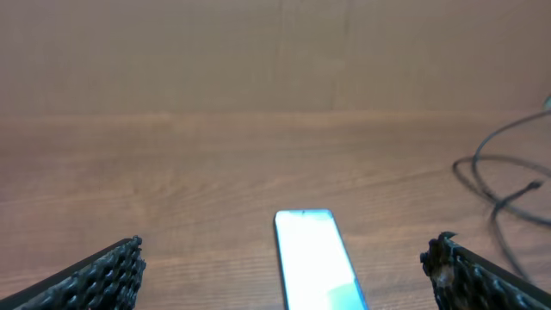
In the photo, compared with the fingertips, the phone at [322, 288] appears lower.
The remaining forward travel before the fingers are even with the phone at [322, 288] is 123 mm.
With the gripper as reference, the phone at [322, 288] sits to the right.
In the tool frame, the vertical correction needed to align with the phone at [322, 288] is 172 mm down.
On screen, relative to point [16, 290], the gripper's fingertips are higher.
